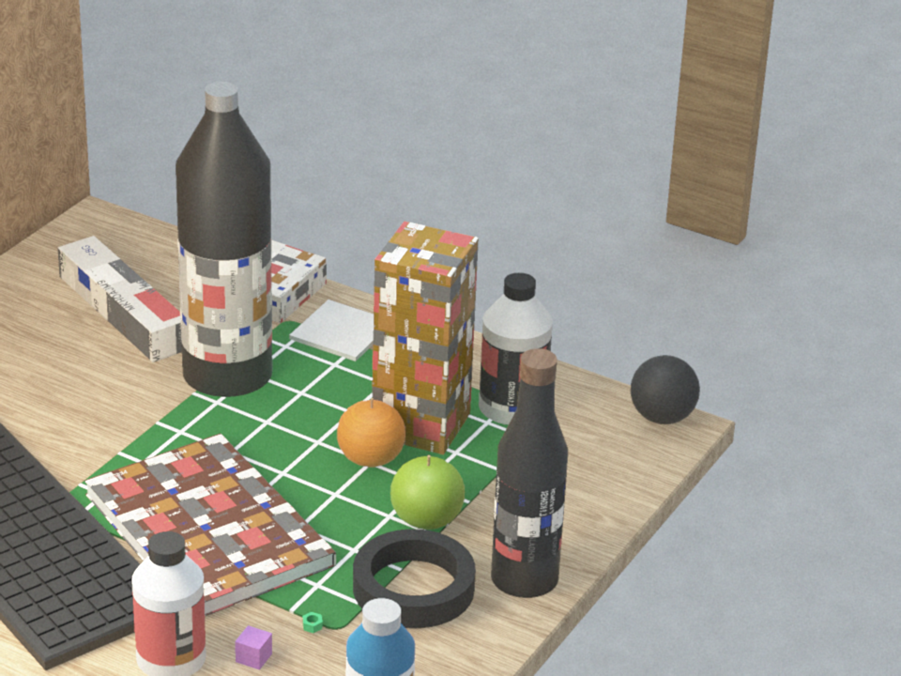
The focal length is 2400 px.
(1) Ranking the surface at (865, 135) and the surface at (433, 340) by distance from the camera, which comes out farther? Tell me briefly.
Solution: The farther one is the surface at (865, 135).
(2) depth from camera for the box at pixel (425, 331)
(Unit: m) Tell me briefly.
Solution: The camera is 2.18 meters from the box at pixel (425, 331).
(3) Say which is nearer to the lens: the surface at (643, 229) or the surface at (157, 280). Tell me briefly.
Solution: the surface at (157, 280)
